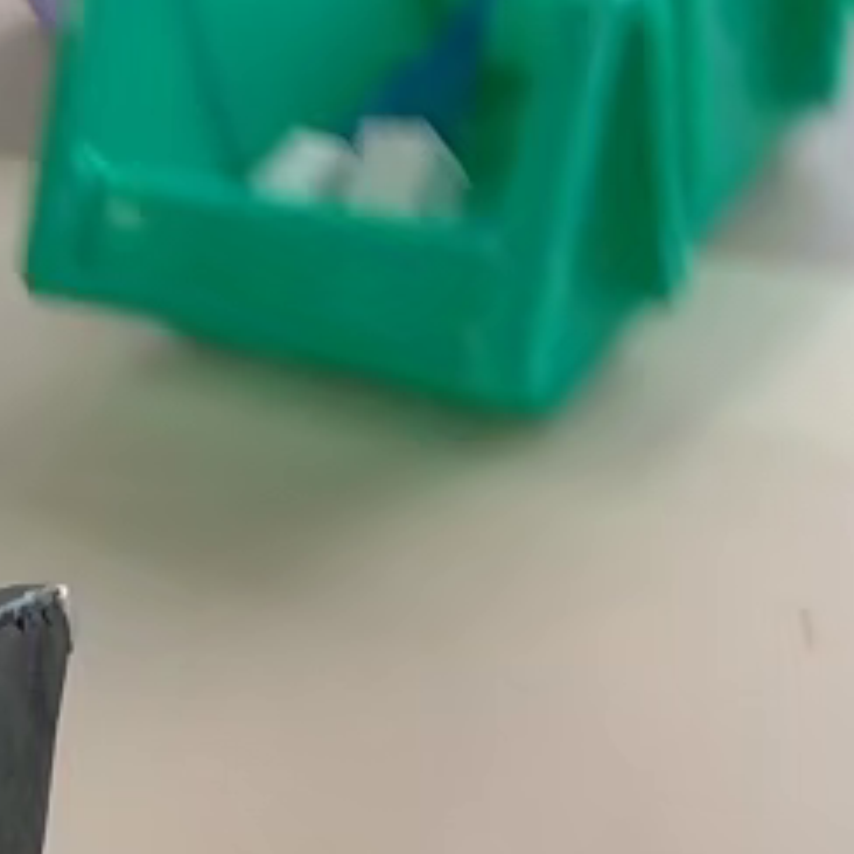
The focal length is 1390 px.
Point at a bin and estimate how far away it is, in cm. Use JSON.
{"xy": [673, 15], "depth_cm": 23.1}
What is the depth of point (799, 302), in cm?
25.3
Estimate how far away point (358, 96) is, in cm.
31.9
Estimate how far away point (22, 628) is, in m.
0.093
